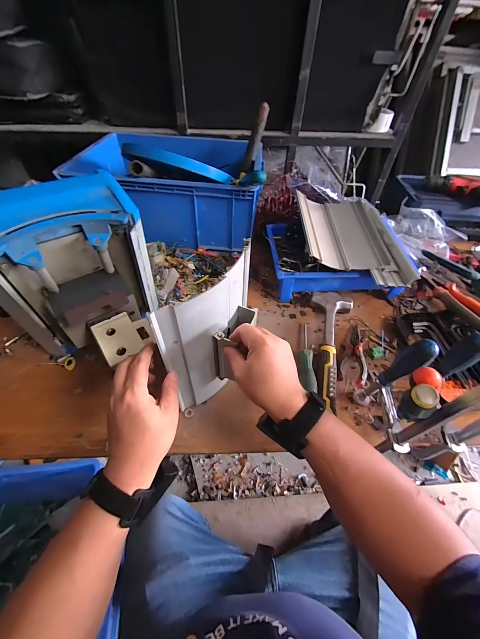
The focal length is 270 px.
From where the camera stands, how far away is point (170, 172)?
65.4 centimetres

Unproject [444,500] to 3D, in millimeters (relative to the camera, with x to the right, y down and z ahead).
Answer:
(706, 625, 924)

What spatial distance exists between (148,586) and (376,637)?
0.342 m

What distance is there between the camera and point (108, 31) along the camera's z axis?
749mm

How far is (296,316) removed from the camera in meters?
0.608

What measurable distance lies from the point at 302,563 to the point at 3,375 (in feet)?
2.058

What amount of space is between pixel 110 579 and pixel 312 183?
2.657 feet

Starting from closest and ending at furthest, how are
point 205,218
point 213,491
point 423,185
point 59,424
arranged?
point 59,424
point 205,218
point 423,185
point 213,491

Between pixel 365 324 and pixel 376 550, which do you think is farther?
pixel 365 324

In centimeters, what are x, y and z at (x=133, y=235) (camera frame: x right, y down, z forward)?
(-15.9, -12.6, 40.1)

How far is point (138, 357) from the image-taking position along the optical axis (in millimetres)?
312

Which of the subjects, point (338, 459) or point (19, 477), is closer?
point (338, 459)

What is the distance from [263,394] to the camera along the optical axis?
0.306 meters

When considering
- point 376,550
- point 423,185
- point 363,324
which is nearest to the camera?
point 376,550

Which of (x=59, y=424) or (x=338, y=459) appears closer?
(x=338, y=459)

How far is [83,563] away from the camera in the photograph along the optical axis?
0.794 ft

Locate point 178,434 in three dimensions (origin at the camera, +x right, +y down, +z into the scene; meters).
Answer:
(-0.099, 0.186, 0.433)

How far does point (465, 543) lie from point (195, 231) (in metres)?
0.699

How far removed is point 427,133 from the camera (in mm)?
1301

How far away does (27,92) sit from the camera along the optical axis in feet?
2.414

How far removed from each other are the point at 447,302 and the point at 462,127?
123.1cm

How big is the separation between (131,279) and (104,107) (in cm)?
81.3

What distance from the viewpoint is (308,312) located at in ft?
2.023
